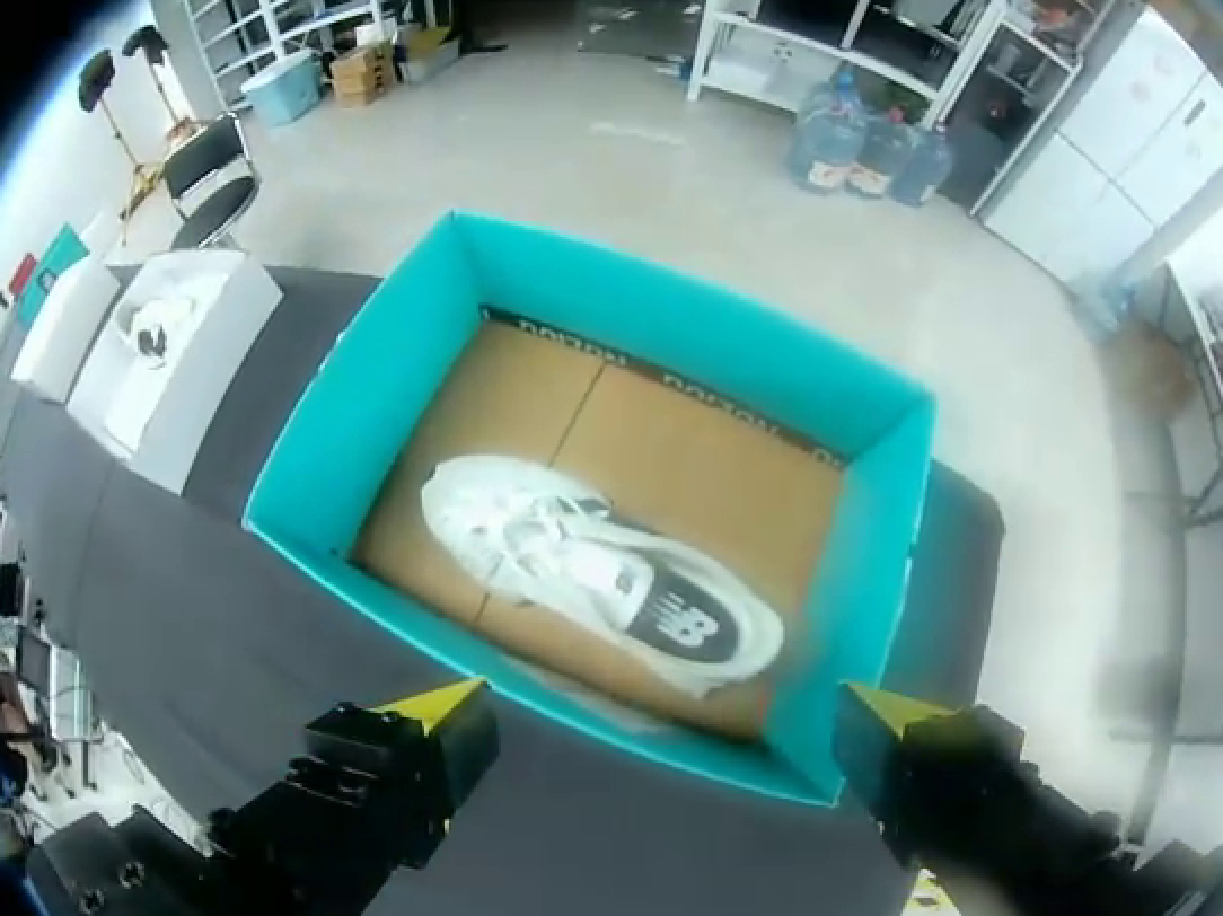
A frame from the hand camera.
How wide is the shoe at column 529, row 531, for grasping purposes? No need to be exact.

approx. 8 cm

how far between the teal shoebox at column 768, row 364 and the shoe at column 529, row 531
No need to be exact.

approx. 22 cm

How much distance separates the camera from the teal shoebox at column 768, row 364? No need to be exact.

approx. 35 cm

